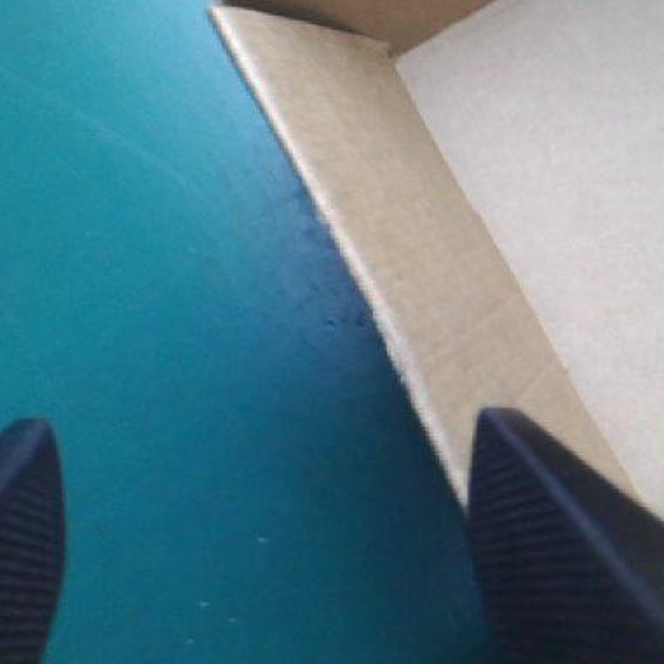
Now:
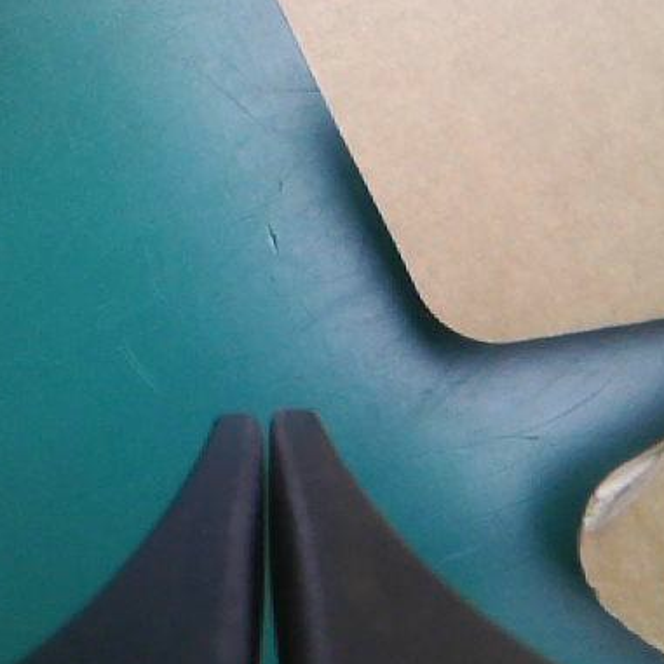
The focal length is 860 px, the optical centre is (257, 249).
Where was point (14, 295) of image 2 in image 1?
out of view
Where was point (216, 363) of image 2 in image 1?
out of view
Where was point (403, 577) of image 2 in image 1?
on the gripper
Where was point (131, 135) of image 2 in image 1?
out of view
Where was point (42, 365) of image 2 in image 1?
out of view
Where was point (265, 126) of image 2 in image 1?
out of view
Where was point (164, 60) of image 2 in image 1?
out of view
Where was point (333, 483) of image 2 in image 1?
on the gripper
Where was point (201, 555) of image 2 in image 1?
on the gripper
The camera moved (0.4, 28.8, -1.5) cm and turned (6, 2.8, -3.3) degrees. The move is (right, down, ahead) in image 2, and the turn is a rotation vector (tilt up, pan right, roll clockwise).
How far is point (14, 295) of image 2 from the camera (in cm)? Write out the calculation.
Match in image 1: out of view, so can't triangulate
Depth: about 26.6 cm
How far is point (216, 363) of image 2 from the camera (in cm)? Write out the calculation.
Match in image 1: out of view, so can't triangulate
Depth: about 25.2 cm
